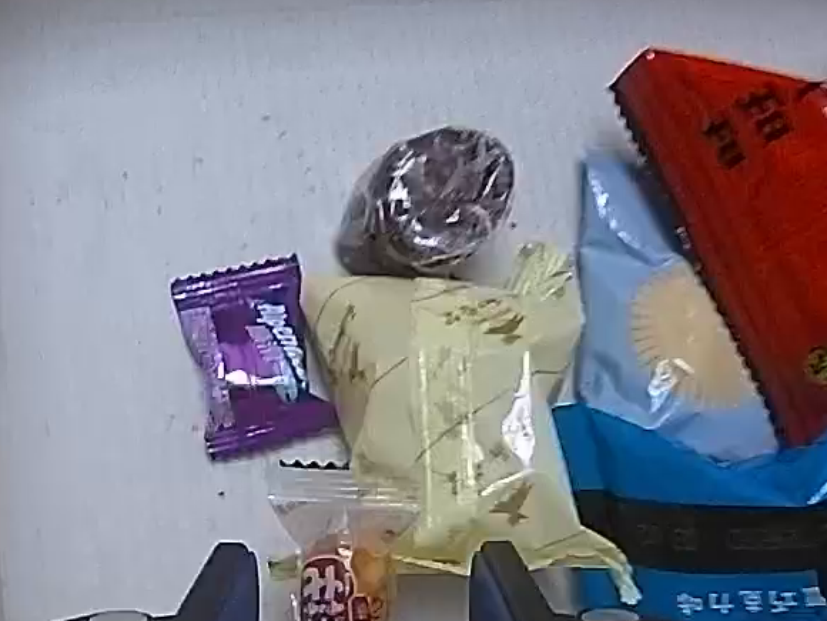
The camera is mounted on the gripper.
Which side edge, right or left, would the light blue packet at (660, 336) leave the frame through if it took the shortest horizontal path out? Right.
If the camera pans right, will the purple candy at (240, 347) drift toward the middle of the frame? No.
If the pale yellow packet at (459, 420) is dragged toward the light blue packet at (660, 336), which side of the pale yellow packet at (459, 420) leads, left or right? Right.
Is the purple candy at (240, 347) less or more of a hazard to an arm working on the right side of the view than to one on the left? Less.
